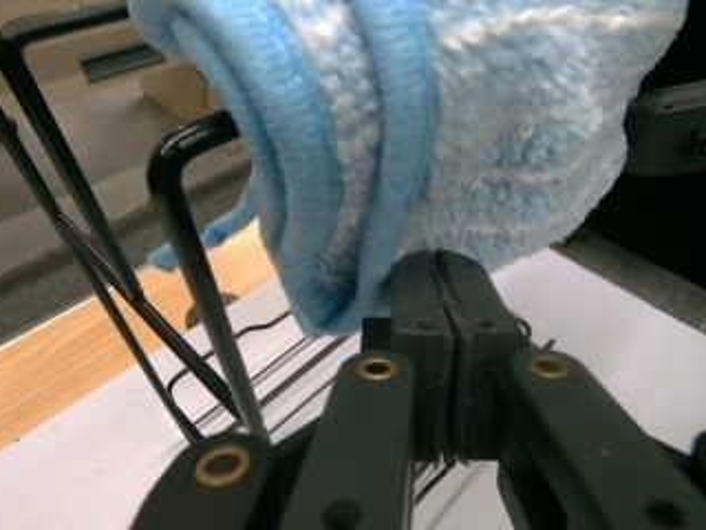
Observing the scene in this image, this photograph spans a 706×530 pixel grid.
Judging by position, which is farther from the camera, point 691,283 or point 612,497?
point 691,283

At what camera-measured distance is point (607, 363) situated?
348 millimetres

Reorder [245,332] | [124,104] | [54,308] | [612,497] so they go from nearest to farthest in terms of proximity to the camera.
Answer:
[612,497]
[245,332]
[54,308]
[124,104]

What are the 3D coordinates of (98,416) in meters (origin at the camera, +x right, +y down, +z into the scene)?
(-0.164, 0.098, 0.318)

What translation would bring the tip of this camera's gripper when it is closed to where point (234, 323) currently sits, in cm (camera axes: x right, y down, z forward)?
(-10.6, 3.7, 26.0)

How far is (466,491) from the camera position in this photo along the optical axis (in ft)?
0.931

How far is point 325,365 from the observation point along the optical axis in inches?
13.61

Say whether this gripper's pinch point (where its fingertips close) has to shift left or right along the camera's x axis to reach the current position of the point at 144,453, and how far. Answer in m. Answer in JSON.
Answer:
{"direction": "left", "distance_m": 0.144}

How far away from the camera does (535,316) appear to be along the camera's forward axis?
37.9 cm

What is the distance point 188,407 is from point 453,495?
17.9 cm

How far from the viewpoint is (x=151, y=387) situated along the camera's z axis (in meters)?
0.333

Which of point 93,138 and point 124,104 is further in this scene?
point 124,104

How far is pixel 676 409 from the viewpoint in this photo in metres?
0.320

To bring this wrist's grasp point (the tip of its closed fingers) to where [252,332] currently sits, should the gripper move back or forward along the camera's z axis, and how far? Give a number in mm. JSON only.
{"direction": "forward", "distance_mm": 255}

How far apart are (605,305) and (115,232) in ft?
4.235

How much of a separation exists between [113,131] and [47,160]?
232 millimetres

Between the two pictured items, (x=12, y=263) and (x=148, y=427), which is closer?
(x=148, y=427)

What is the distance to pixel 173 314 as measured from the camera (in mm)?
401

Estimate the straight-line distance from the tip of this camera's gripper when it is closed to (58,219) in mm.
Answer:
125

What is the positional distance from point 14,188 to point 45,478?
1.477 m

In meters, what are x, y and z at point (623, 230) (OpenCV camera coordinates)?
(0.708, -0.090, 1.207)

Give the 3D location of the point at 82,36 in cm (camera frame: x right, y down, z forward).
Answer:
(-63.5, -53.9, 116.2)

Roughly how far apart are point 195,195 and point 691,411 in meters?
1.403

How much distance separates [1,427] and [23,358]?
5.5 centimetres

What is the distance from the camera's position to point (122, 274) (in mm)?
131

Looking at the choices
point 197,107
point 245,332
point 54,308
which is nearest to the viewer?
point 245,332

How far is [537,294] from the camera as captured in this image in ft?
1.299
